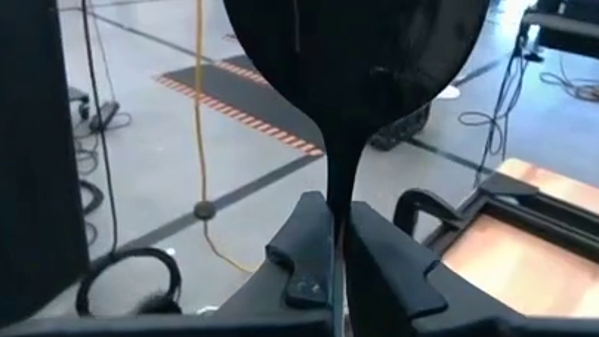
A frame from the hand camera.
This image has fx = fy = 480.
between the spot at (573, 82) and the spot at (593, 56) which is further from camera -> the spot at (573, 82)
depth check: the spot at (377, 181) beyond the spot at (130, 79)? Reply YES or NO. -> NO
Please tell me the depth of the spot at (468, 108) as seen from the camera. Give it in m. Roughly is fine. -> 3.0 m
